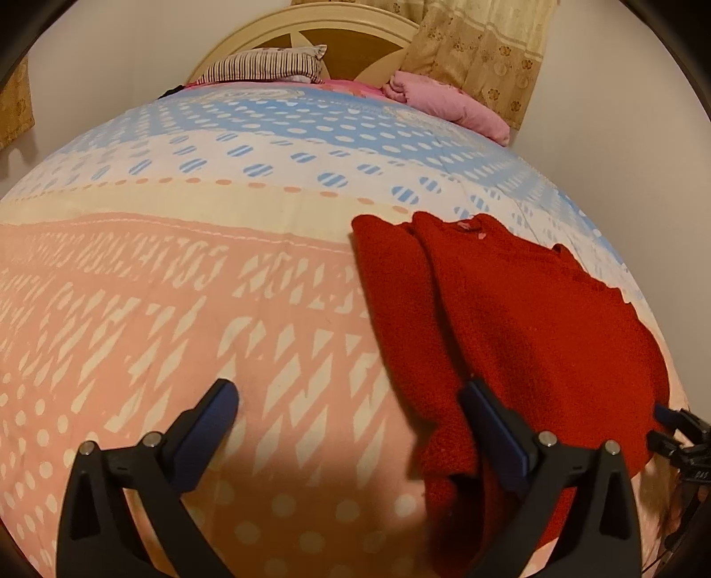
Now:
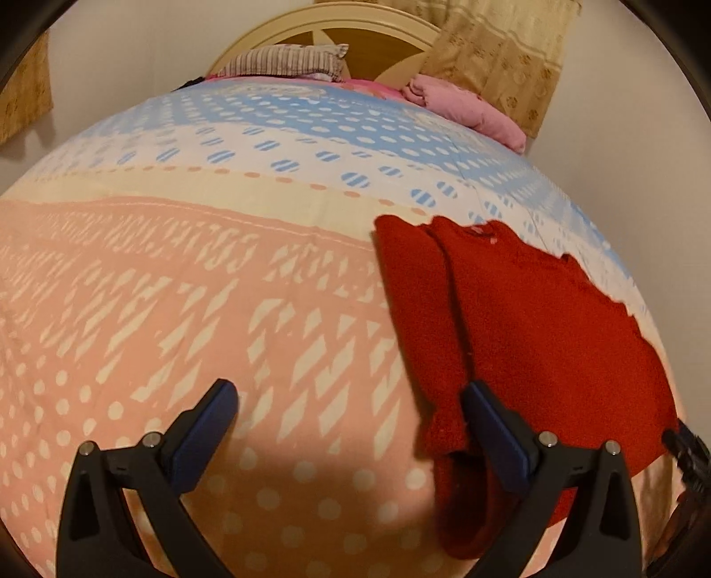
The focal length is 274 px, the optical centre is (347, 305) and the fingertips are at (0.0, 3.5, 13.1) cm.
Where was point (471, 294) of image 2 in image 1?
[460, 293]
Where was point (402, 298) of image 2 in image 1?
[383, 304]
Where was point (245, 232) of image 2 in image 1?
[215, 244]
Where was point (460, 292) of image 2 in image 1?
[447, 292]
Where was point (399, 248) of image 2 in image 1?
[379, 250]
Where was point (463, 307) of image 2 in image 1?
[451, 308]
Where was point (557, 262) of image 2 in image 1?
[548, 253]
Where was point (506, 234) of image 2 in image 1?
[495, 227]
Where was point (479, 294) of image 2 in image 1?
[469, 293]
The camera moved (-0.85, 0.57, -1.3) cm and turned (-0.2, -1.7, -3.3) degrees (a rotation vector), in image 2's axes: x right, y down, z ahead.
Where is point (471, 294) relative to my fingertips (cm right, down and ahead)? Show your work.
In image 1: (460, 293)
Lens distortion: small
Without the rotation = (460, 293) rotated by (0.2, 1.7, 3.3) degrees = (470, 299)
Parallax in y = 299 − 294 = 5 px, too small to triangulate
Depth by eye ≈ 14.1 cm
Right of the camera ≈ 6.9 cm
Down from the camera ≈ -0.6 cm
From the fingertips = (right, down, depth) − fingertips = (6.9, -0.6, 14.1) − (0.0, 3.5, 13.1) = (6.9, -4.1, 1.0) cm
If I closed now, would that point be between the fingertips? no
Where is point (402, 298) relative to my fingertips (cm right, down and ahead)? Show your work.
In image 1: (383, 304)
Lens distortion: small
Without the rotation = (383, 304) rotated by (0.2, 1.7, 3.3) degrees = (391, 305)
Parallax in x = 391 − 402 = -11 px
Pixels from centre = 391 − 347 = 44 px
Depth = (focal length × move right − pixels from centre × move ahead) / parallax = (274 × (-0.85) − 44 × (-1.3)) / (-11) = (-232.9 − (-57.2)) / (-11) = -175.7 / (-11) = 16.0 cm
Right of the camera = (x − centre x) × depth / focal length = (402 − 347) × 16.0 / 274 = 3.2 cm
Down from the camera = (y − centre y) × depth / focal length = (298 − 305) × 16.0 / 274 = -0.4 cm
From the fingertips = (right, down, depth) − fingertips = (3.2, -0.4, 16.0) − (0.0, 3.5, 13.1) = (3.2, -3.9, 2.9) cm
If I closed now, would that point be between the fingertips? no
